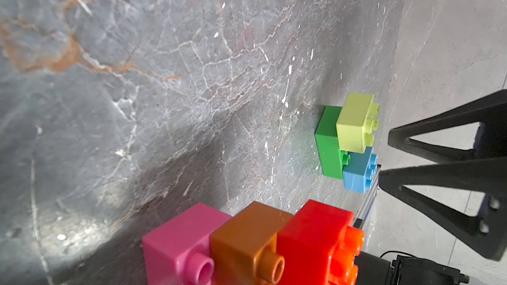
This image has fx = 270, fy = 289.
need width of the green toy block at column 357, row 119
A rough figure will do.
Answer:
Around 3 centimeters
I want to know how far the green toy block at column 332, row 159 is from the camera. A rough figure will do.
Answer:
Around 24 centimeters
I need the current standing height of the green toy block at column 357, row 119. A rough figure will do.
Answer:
Around 4 centimeters
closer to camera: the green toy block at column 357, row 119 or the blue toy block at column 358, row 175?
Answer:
The green toy block
